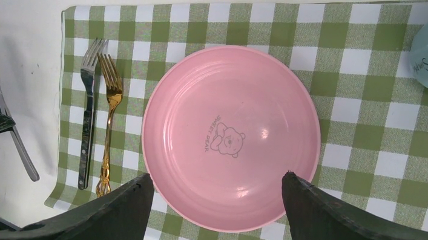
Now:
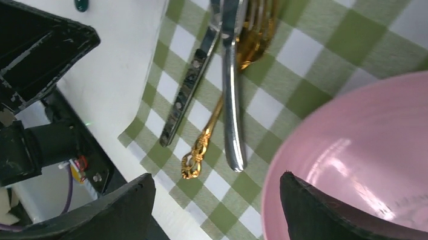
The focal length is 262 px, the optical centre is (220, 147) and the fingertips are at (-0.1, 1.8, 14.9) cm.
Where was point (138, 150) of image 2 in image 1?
[63, 204]
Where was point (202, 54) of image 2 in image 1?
[88, 112]
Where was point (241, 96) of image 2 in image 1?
[118, 125]
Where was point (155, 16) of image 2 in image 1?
[55, 108]
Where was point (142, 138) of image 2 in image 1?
[65, 194]
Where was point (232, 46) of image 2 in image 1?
[105, 101]
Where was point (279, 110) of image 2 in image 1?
[140, 120]
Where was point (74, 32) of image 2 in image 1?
out of view
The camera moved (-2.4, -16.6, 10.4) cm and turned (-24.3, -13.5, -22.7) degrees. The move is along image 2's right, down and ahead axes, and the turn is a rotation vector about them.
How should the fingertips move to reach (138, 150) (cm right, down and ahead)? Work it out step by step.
Match in image 1: (63, 204)
Lens distortion: small
With the camera's turn undone = (63, 204) rotated by (24.3, 13.5, 22.7) degrees = (145, 44)
Disparity in y = 44 − 150 = -106 px
Pixels from centre = 44 − 147 = -103 px
Depth = (focal length × move down − pixels from centre × move ahead) ÷ disparity = (262 × (-16.6) − (-103) × 10.4) ÷ (-106) = (-4349.2 − (-1071.2)) ÷ (-106) = -3278 ÷ (-106) = 30.9 cm
Right of the camera = (x − centre x) × depth ÷ focal length = (138 − 220) × 30.9 ÷ 262 = -9.7 cm
Down from the camera = (y − centre y) × depth ÷ focal length = (150 − 147) × 30.9 ÷ 262 = 0.4 cm
From the fingertips = (right, down, depth) − fingertips = (-9.7, 0.4, 30.9) − (-0.1, 1.8, 14.9) = (-9.6, -1.4, 16.0) cm
If I closed now, would that point be between the fingertips? no
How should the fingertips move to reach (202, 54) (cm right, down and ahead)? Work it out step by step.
Match in image 1: (88, 112)
Lens distortion: small
With the camera's turn undone = (88, 112) rotated by (24.3, 13.5, 22.7) degrees = (189, -50)
Disparity in y = -50 − 54 = -104 px
Pixels from centre = -50 − 147 = -197 px
Depth = (focal length × move down − pixels from centre × move ahead) ÷ disparity = (262 × (-16.6) − (-197) × 10.4) ÷ (-104) = (-4349.2 − (-2048.8)) ÷ (-104) = -2300.4 ÷ (-104) = 22.1 cm
Right of the camera = (x − centre x) × depth ÷ focal length = (202 − 220) × 22.1 ÷ 262 = -1.5 cm
Down from the camera = (y − centre y) × depth ÷ focal length = (54 − 147) × 22.1 ÷ 262 = -7.8 cm
From the fingertips = (right, down, depth) − fingertips = (-1.5, -7.8, 22.1) − (-0.1, 1.8, 14.9) = (-1.4, -9.6, 7.2) cm
If I closed now, would that point be between the fingertips? no
